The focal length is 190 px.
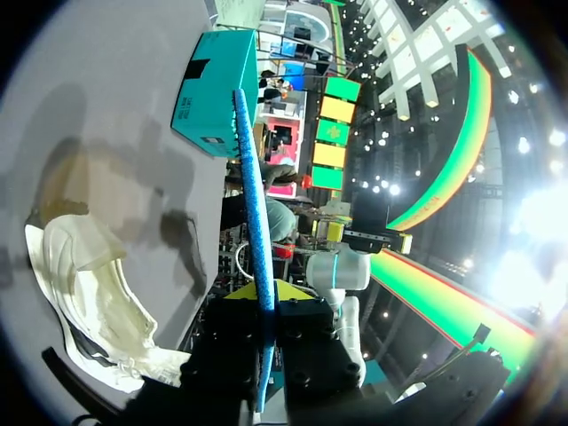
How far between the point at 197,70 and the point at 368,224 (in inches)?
18.99

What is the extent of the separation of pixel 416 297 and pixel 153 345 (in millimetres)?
4796

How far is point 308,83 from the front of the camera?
595.0cm

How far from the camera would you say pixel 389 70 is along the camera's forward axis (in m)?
4.098

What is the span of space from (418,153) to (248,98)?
528.9cm

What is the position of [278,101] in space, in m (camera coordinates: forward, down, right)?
(5.965, -4.007, 0.015)

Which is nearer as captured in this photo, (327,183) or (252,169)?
(252,169)

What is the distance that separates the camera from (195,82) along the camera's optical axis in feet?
1.020

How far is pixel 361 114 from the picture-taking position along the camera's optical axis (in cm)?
621.6

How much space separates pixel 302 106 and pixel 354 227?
7.072 metres

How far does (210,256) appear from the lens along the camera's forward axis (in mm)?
818

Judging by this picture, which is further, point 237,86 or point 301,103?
point 301,103

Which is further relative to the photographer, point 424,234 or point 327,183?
point 327,183

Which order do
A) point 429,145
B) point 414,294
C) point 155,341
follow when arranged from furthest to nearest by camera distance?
point 429,145 → point 414,294 → point 155,341

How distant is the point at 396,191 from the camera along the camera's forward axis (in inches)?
188.75

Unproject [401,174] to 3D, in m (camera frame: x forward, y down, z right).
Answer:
(4.607, -1.124, 3.660)

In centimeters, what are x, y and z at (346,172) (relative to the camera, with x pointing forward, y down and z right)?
(690.4, -155.6, 268.9)

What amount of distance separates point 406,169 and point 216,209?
5.468 meters

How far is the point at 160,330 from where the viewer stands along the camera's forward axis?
314 mm

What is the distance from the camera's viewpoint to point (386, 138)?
5179 millimetres

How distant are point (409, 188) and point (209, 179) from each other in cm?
537.7

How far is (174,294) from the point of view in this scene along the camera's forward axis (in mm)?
420

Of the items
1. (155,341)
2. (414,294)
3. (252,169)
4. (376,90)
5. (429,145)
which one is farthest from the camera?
(376,90)
